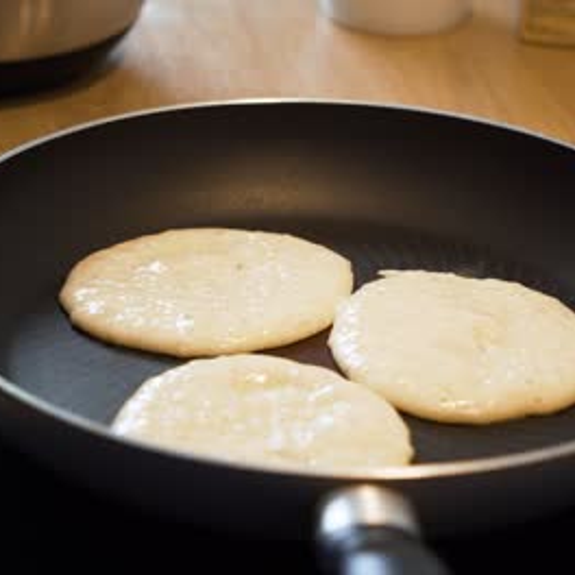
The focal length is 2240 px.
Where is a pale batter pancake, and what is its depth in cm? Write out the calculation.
Pixel: (266, 414)
Endpoints: (127, 401), (408, 430)
Size in the image = √((408 - 127)² + (430 - 401)²) = 282 px
True size ≈ 9.6 cm
Depth = focal length × true size / size in the image = 2240 × 9.6 / 282 = 76.3 cm
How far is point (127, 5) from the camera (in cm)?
102.3
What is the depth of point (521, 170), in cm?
91.1
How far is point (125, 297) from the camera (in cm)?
84.7
